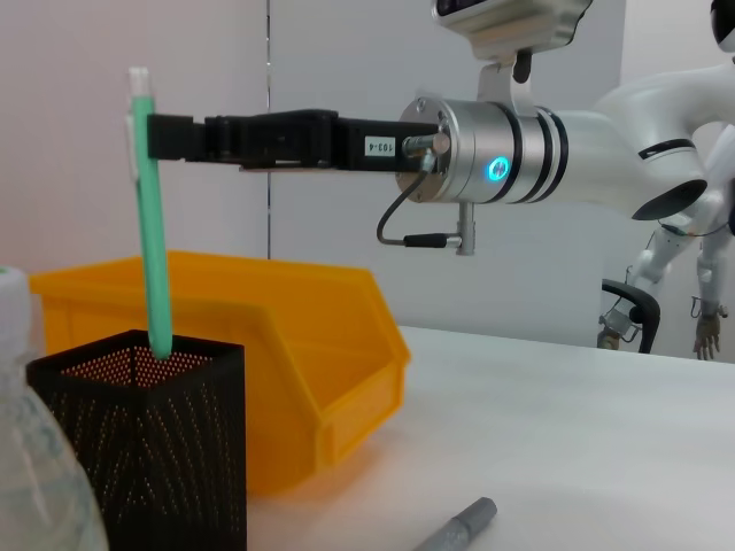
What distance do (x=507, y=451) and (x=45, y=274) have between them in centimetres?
33.2

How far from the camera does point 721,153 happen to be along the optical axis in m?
1.634

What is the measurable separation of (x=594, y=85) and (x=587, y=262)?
0.608 feet

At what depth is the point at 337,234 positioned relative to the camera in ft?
2.775

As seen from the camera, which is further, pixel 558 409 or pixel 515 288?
pixel 515 288

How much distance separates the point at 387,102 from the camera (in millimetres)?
799

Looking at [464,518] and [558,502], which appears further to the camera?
[558,502]

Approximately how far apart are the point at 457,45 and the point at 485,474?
492 millimetres

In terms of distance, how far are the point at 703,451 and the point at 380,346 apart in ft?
0.783

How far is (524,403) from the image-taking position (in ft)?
1.906

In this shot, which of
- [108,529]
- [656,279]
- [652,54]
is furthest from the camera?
[652,54]

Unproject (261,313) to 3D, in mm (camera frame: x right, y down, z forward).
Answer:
(-53, 19, 377)

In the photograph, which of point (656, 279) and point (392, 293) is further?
point (656, 279)

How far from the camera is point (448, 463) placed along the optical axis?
470mm

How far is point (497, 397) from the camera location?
59.2 cm

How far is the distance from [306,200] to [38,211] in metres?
0.358

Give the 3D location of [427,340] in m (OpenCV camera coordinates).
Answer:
(0.075, 0.068, 0.763)

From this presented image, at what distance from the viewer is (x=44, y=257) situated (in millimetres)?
557

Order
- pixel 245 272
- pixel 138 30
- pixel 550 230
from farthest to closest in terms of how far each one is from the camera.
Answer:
pixel 550 230 → pixel 138 30 → pixel 245 272

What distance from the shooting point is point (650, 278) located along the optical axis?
1.736 meters

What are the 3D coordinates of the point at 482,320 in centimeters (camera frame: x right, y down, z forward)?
(14.3, 4.9, 80.9)

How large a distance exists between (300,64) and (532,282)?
14.52 inches

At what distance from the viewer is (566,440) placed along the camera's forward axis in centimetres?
51.1
